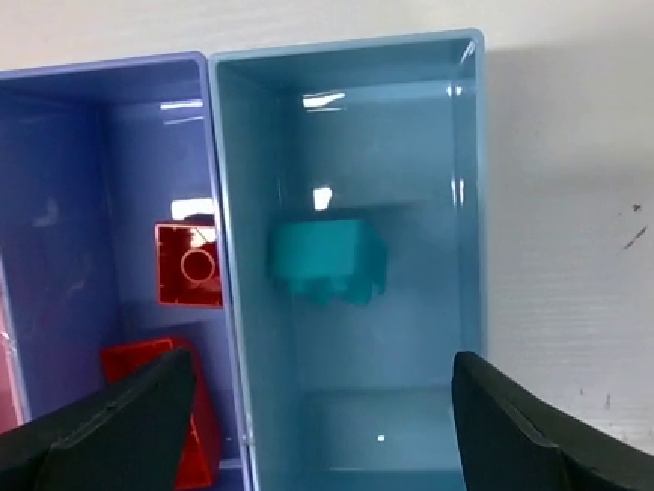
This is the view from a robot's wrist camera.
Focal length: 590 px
(1) What's the 3D distance the light blue bin at (323, 488) to point (327, 228)?
Solution: 11.1 cm
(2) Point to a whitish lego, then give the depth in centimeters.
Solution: I can't tell, because I don't see any whitish lego.
(3) Estimate the camera's range to point (3, 51).
Solution: 25.0 cm
(4) I need to know which is nearer the camera, point (228, 116) or the teal brick.
Solution: point (228, 116)
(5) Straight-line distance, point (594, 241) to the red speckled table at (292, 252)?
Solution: I can't see the red speckled table here.
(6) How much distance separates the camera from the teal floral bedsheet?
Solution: I don't see a teal floral bedsheet.
